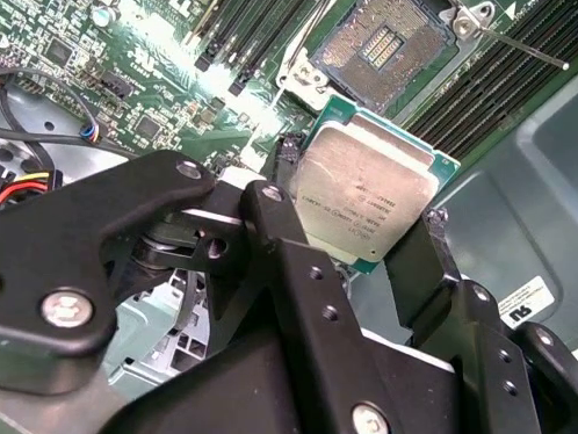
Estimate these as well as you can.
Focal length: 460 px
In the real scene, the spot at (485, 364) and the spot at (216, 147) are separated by 0.22 m, point to point.
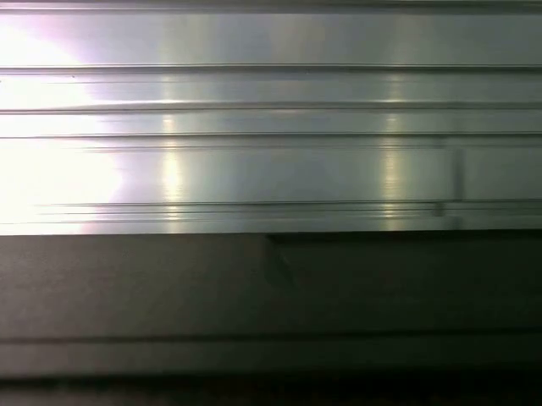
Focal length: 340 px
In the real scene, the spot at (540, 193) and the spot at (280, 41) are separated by 0.20 m, point to point.
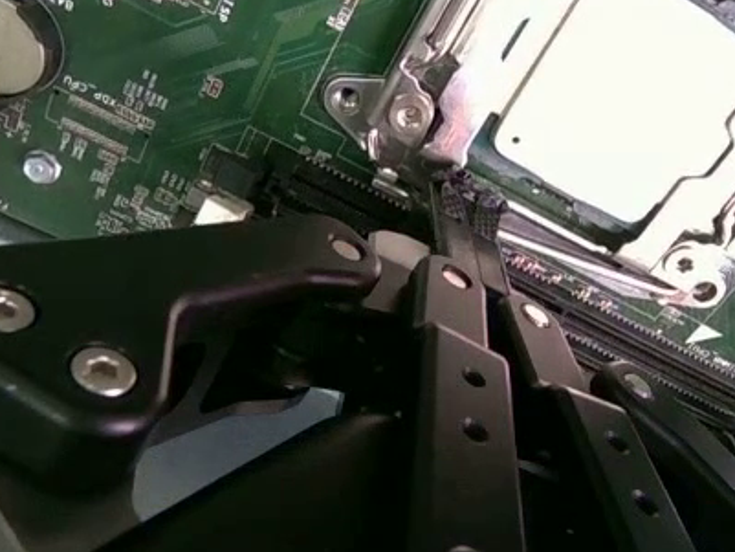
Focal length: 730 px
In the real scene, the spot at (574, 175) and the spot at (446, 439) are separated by 0.08 m, point to point.
